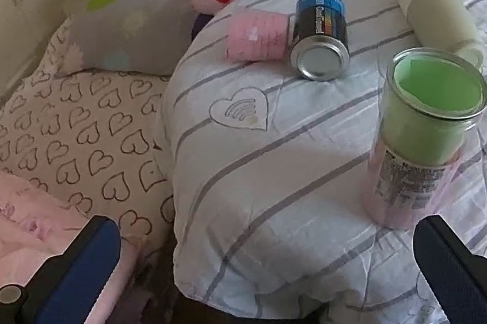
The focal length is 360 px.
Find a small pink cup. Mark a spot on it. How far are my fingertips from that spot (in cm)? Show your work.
Where the fingertips would meet: pixel (264, 208), depth ~ 13.1 cm
Small pink cup: pixel (255, 35), depth ~ 39.4 cm
Forward = object depth - fingertip depth = 39.4 - 13.1 = 26.3 cm
Right of the fingertips ~ -1.0 cm
Down from the fingertips ~ -12.7 cm
Total distance = sqrt(forward**2 + right**2 + down**2) = sqrt(26.3**2 + (-1.0)**2 + (-12.7)**2) = 29.2 cm
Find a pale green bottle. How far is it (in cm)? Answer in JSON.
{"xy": [437, 12], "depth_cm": 36.9}
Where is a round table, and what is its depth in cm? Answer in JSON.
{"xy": [273, 193], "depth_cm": 30.3}
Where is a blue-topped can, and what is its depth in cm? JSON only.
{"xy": [322, 35], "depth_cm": 35.6}
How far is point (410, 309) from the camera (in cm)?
25.3
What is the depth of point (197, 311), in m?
0.86
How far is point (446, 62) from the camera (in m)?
0.21
